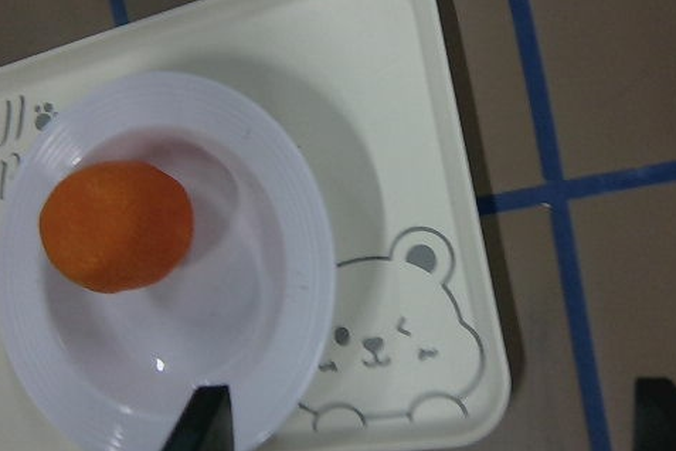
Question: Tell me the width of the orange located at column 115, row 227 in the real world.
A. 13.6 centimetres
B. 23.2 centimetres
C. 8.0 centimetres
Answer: C. 8.0 centimetres

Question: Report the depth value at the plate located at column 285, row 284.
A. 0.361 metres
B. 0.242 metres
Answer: A. 0.361 metres

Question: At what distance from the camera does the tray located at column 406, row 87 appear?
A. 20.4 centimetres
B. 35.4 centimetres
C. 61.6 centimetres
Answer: B. 35.4 centimetres

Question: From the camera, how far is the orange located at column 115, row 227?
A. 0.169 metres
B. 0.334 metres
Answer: B. 0.334 metres

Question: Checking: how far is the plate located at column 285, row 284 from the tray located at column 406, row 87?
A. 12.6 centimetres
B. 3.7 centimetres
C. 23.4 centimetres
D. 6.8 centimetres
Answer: A. 12.6 centimetres

